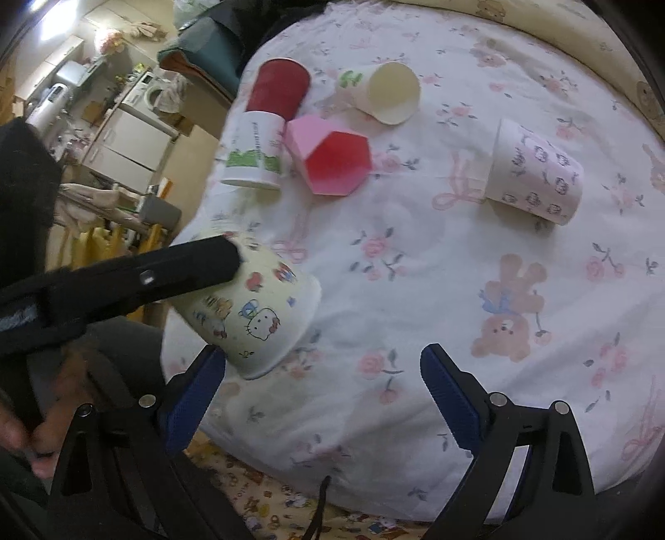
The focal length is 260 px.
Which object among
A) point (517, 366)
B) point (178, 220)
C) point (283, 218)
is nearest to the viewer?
point (517, 366)

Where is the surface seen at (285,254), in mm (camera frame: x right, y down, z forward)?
(-36, -21, 248)

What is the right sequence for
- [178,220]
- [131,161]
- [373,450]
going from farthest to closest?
[131,161], [178,220], [373,450]

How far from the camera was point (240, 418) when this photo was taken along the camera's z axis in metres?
0.207

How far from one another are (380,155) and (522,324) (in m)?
0.198

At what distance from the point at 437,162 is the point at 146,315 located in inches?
65.66

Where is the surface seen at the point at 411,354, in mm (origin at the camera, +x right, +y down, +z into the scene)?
(64, 56, 171)

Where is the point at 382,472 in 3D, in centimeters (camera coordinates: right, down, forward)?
(4.4, 14.2, 14.2)

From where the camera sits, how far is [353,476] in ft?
0.500

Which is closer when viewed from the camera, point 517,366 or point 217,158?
point 517,366

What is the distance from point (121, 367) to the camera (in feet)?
0.828

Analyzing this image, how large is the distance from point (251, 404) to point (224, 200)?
0.254 metres

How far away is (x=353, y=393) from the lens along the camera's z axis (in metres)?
0.178

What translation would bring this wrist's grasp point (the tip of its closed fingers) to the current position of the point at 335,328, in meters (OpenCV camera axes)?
(0.010, 0.006, 0.077)

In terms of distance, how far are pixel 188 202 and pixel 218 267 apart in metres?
1.612

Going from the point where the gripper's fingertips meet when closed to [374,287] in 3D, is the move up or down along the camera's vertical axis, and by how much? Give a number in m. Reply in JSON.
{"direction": "up", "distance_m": 0.027}

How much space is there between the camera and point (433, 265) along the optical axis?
181mm

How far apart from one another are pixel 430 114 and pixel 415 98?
0.081 feet

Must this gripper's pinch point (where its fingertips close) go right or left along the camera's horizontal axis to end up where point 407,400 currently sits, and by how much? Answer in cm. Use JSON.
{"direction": "right", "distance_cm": 5.7}

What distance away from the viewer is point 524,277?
0.464 ft

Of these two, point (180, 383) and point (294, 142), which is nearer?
point (180, 383)

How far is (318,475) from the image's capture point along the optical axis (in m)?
0.167

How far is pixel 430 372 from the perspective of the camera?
10.0cm

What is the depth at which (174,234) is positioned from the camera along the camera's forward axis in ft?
4.548

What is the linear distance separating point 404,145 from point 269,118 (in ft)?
0.465

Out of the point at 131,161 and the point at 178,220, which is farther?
the point at 131,161

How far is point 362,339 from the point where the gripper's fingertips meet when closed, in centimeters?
7.1
